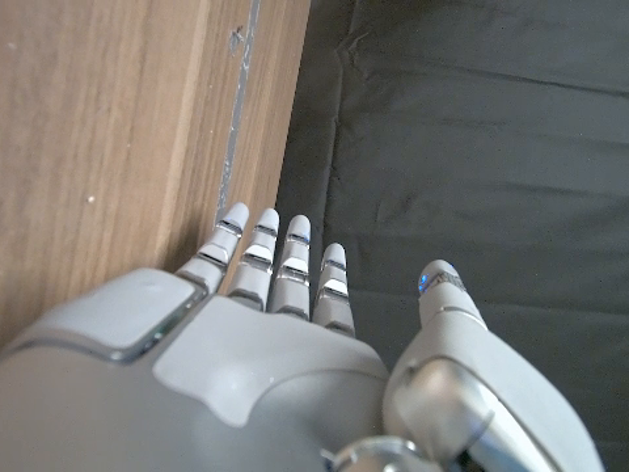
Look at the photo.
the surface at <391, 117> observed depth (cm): 51
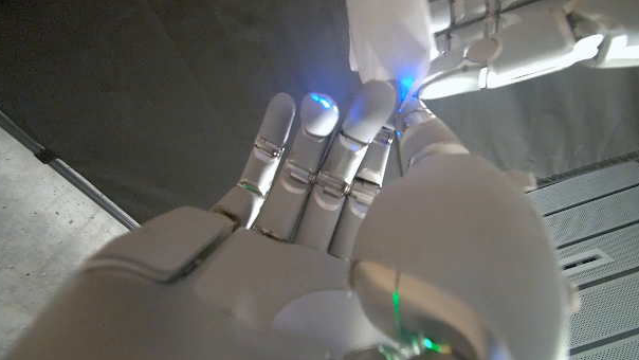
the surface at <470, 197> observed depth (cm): 6
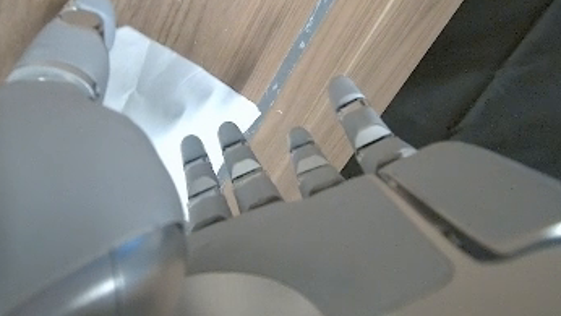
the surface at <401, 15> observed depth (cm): 36
